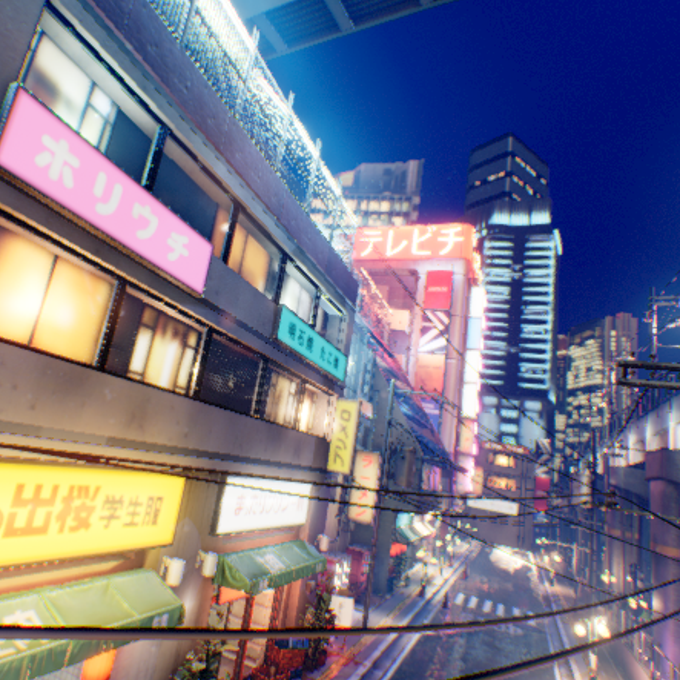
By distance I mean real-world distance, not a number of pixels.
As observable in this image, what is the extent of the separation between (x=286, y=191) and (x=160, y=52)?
5246 millimetres

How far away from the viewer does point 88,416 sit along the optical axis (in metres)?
7.11

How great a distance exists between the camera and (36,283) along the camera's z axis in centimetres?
675

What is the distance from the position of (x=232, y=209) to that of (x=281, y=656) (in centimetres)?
1234

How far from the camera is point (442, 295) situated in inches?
2044

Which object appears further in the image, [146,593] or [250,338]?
[250,338]

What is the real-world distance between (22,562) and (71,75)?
284 inches

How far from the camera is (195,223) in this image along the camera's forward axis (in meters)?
10.4

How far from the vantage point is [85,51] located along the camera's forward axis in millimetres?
6958

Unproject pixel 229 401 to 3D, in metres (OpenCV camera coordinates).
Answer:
(-2.84, 1.52, 12.15)

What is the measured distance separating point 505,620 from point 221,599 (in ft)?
30.8

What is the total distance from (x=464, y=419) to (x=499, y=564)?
1328 centimetres

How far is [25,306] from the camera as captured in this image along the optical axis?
6615mm

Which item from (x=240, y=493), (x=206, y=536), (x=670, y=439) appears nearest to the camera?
(x=206, y=536)

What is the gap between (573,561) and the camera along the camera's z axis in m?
39.8

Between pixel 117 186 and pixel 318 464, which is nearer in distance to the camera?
pixel 117 186

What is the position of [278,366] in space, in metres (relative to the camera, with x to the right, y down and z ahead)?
(-1.76, 0.69, 13.43)

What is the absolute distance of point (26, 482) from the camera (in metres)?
6.32

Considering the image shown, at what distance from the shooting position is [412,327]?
2021 inches

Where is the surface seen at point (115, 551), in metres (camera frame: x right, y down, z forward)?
(-3.83, 3.58, 8.02)

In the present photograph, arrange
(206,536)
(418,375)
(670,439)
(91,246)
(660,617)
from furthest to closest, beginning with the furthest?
1. (418,375)
2. (670,439)
3. (206,536)
4. (91,246)
5. (660,617)

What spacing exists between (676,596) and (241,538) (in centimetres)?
2019

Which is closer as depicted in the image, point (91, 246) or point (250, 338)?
point (91, 246)
